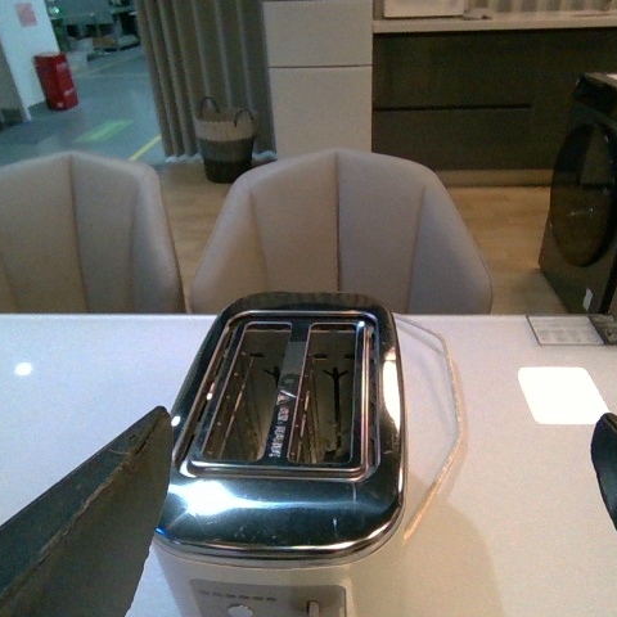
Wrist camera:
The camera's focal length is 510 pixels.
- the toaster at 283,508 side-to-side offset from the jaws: 0.038 m to the left
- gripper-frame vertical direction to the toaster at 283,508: down
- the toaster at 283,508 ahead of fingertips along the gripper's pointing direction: 0.105 m
